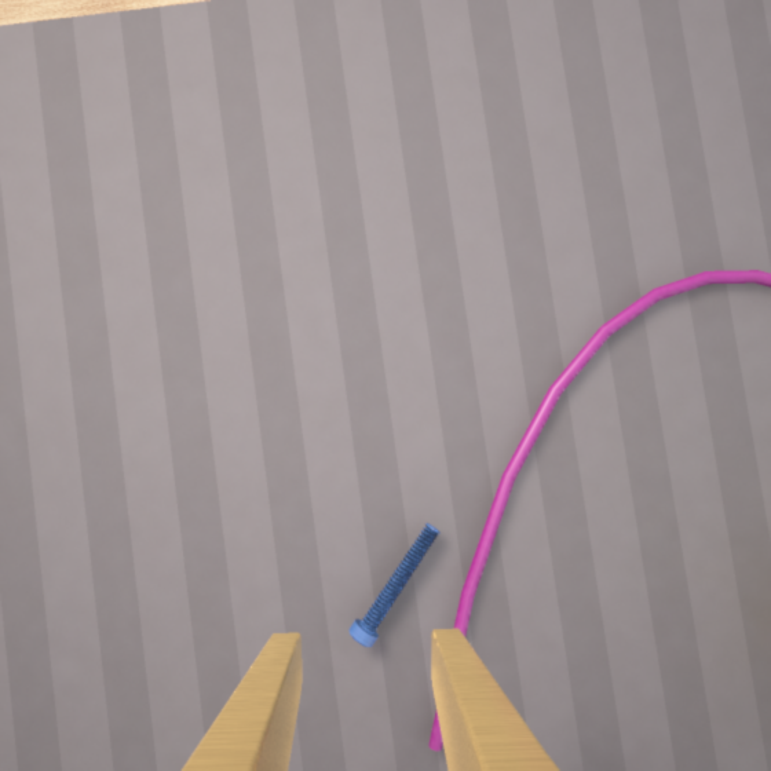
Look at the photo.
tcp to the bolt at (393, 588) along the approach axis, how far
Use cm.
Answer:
6.4cm.
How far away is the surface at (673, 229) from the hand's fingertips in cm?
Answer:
17.7cm.
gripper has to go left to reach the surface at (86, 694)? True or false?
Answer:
True.
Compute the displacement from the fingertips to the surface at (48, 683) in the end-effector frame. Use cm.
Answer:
Left by 10.6cm, down by 4.0cm, forward by 7.1cm.
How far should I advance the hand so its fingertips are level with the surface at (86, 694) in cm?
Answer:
7.0cm.
